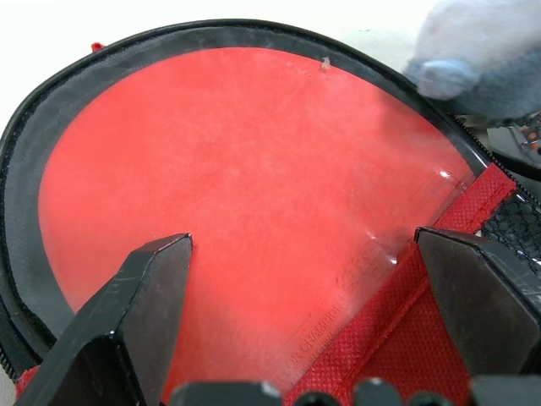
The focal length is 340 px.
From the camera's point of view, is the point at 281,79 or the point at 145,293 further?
the point at 281,79

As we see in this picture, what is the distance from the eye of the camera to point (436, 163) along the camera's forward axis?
13.8 cm

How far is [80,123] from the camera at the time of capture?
0.413 ft

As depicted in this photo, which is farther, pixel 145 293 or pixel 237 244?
pixel 237 244

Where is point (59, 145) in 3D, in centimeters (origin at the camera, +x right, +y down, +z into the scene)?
(-7.6, -2.1, 11.9)

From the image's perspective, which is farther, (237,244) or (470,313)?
(237,244)

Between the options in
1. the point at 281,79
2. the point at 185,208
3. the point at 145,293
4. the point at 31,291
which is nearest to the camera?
the point at 145,293

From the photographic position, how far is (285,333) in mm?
98

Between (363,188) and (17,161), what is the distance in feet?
0.402

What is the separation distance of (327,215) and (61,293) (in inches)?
3.40

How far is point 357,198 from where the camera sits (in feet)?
0.414

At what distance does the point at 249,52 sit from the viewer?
159 millimetres

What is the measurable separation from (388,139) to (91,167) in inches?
4.63

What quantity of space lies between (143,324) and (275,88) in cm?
11.7

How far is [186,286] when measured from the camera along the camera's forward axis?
9.8 centimetres

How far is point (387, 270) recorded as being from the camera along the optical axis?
113mm

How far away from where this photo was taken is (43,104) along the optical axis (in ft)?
0.408

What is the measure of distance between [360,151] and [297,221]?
0.143 feet

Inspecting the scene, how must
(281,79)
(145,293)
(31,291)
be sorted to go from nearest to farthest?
(145,293), (31,291), (281,79)

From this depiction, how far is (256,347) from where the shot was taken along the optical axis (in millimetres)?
96

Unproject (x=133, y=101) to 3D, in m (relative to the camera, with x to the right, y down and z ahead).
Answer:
(-0.056, -0.042, 0.135)

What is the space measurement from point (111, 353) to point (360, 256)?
8.2 centimetres

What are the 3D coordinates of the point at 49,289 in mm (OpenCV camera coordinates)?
(-61, 23, 91)
